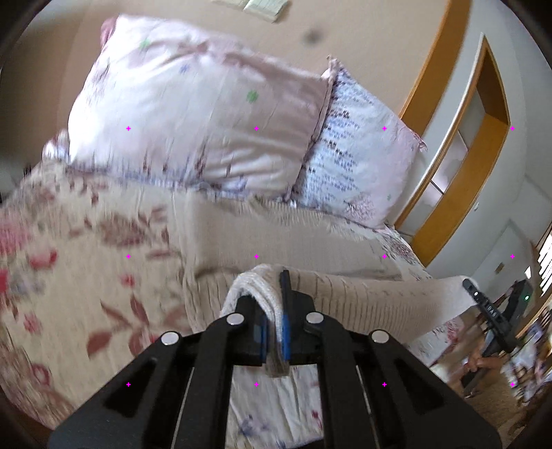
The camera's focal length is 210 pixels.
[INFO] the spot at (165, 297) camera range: 20.7 cm
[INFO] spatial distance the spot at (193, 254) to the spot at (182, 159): 18.4 cm
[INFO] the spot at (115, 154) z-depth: 28.8 cm
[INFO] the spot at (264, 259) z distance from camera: 32.6 cm
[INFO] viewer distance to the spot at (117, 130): 26.9 cm
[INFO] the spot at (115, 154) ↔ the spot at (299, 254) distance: 39.0 cm
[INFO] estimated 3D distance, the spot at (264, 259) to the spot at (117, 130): 34.4 cm
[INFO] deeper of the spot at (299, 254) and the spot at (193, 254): The spot at (299, 254)
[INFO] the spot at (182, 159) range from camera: 34.5 cm
